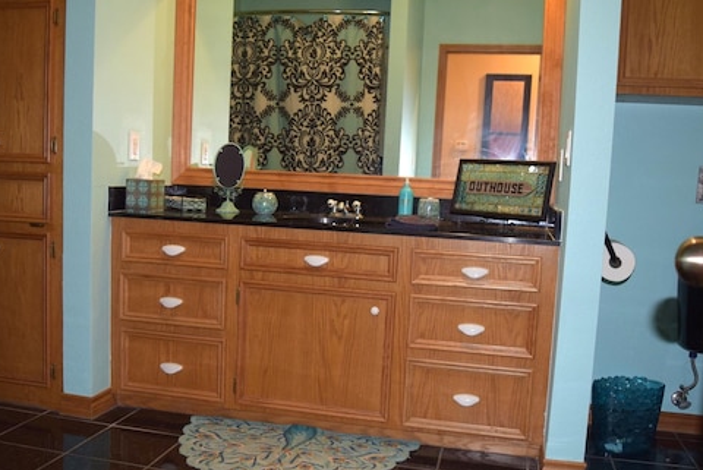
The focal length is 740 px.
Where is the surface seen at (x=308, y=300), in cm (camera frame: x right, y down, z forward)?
(-17, 26, 294)

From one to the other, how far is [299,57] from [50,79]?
3.71ft

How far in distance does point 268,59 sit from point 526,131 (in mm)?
1259

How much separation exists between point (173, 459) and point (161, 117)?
1611 millimetres

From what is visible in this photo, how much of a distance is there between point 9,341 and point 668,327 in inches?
111

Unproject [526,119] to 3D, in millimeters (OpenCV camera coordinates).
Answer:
(755, -499, 3227)

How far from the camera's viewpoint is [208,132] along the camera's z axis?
11.8 feet

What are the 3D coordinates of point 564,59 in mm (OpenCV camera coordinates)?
(857, -706, 3015)

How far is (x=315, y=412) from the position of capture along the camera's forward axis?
2953 millimetres

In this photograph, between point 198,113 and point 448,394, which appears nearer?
point 448,394

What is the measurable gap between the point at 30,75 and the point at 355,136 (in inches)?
55.2

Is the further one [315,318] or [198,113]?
[198,113]

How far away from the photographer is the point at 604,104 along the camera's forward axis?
98.4 inches

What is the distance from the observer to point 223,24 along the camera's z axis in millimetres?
3577

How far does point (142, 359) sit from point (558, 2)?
2.32m

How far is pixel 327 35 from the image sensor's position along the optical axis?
11.5 feet

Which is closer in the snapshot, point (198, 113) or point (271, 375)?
point (271, 375)

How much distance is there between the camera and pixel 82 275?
3.02 meters

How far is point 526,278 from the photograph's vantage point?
9.03 feet

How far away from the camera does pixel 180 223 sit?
306cm

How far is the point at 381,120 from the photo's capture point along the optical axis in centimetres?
343
